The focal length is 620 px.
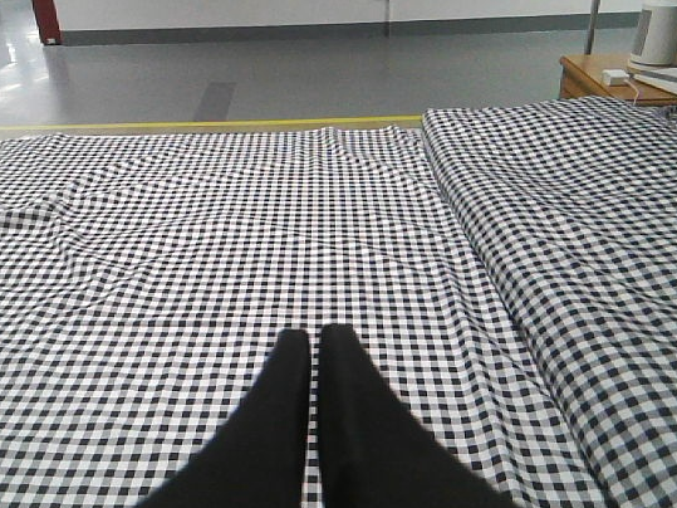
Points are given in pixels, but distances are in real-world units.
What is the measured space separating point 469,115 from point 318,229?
1.674 ft

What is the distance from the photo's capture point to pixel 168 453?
2.209 feet

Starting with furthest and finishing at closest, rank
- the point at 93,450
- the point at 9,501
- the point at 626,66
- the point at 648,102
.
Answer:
the point at 626,66 → the point at 648,102 → the point at 93,450 → the point at 9,501

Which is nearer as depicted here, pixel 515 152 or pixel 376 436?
pixel 376 436

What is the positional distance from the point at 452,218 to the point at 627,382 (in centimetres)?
50.5

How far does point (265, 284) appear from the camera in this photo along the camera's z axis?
94.8cm

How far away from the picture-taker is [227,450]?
0.255ft

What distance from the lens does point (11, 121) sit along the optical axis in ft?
10.439

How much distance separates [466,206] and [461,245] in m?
0.084

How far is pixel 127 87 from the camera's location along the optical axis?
367.4 cm

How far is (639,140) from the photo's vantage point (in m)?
1.177

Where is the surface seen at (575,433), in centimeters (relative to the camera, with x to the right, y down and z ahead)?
(24.3, 18.3, 67.0)

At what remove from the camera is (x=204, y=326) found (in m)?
0.861

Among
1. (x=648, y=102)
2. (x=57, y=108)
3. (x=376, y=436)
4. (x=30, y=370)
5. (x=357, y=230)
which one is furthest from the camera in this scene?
(x=57, y=108)

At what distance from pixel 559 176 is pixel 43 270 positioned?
0.883m

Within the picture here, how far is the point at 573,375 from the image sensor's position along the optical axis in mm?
701

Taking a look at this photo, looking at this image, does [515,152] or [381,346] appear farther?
[515,152]

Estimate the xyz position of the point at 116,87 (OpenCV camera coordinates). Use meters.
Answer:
(-1.344, -1.005, 3.682)

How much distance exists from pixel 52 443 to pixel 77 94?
3.335 m

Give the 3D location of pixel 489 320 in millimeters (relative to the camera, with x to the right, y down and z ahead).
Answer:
(201, 88, 854)

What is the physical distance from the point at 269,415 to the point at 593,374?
664 millimetres

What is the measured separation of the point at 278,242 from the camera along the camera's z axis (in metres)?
1.054

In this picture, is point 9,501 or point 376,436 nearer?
point 376,436
